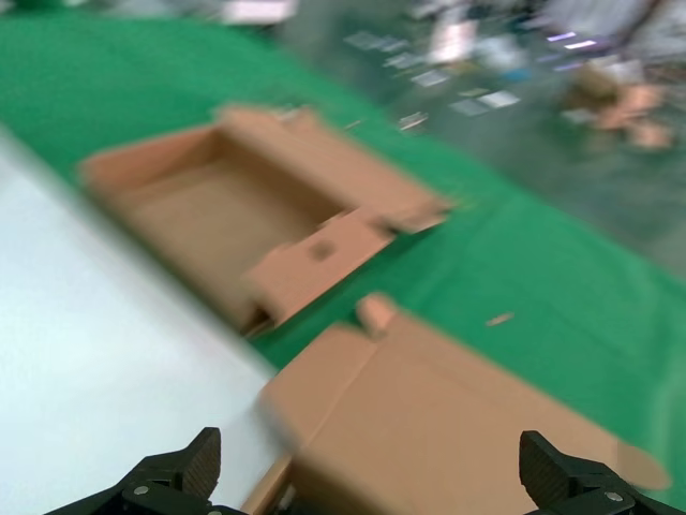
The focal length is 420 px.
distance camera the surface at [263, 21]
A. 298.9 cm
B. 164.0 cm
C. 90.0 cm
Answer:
A
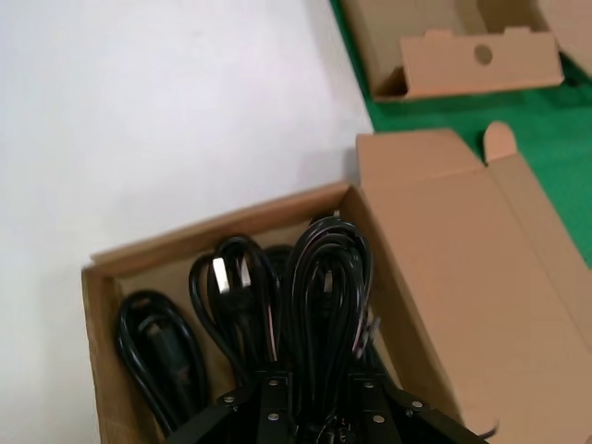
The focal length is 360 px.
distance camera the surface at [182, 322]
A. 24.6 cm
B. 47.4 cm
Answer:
A
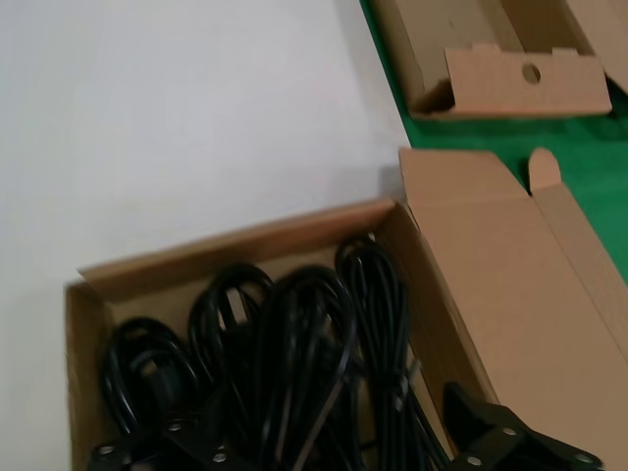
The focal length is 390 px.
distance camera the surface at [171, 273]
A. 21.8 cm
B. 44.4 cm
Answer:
A
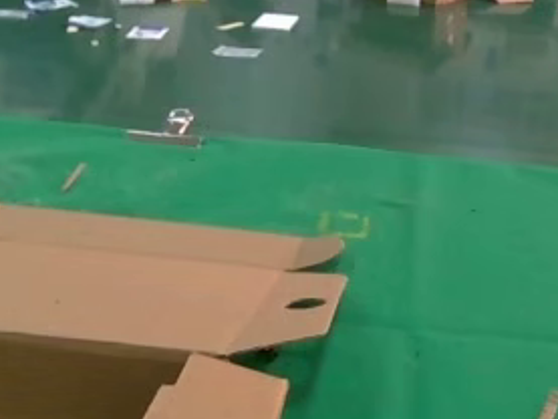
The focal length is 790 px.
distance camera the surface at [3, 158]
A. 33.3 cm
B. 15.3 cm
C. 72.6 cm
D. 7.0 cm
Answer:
C
